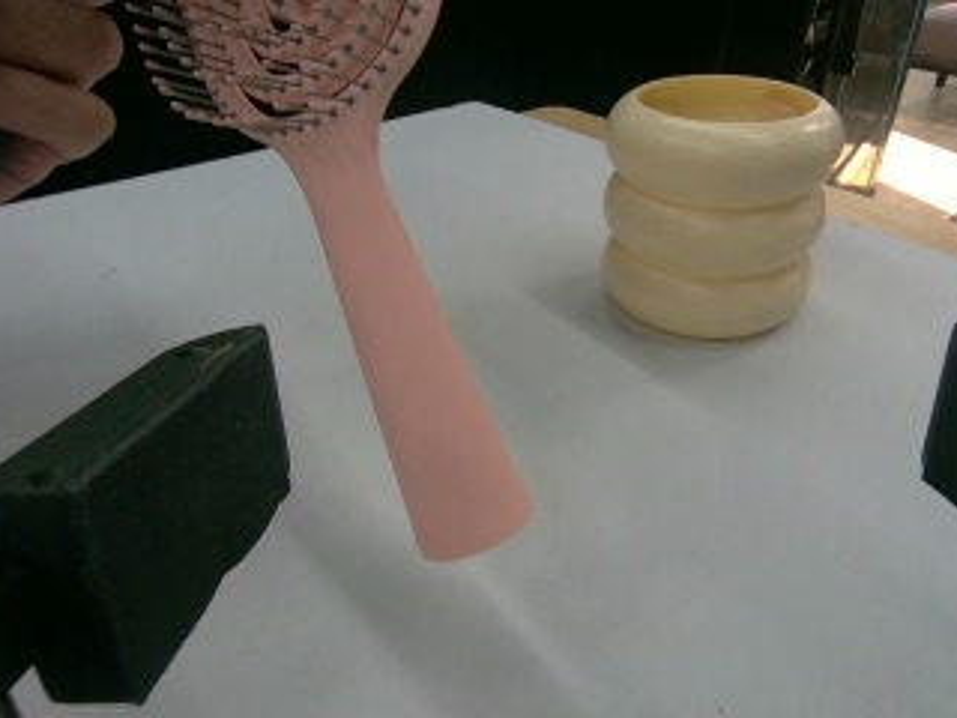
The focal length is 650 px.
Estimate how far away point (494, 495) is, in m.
0.163
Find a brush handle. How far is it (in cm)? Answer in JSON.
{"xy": [414, 390], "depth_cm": 16.1}
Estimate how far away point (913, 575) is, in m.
0.202
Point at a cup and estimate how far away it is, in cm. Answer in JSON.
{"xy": [722, 204], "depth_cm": 26.2}
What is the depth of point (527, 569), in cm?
20.5
